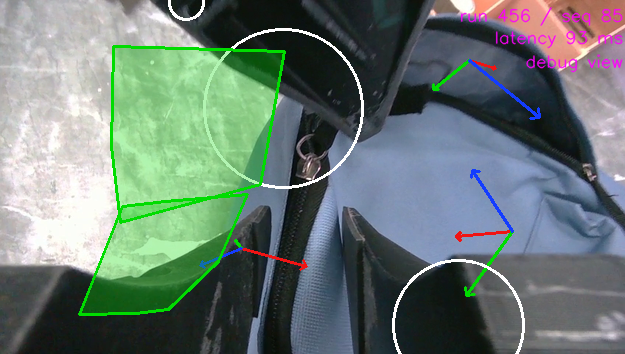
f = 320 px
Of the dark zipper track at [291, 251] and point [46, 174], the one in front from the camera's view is the dark zipper track at [291, 251].
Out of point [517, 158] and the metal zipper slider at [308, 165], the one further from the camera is point [517, 158].
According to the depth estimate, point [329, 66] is 0.093 meters from the camera.
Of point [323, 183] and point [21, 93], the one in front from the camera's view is point [323, 183].
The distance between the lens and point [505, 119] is 0.269 meters.
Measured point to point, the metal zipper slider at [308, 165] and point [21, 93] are 0.232 meters apart.
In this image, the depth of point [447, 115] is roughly 0.260 meters.
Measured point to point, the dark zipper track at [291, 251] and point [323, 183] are 0.030 meters apart.
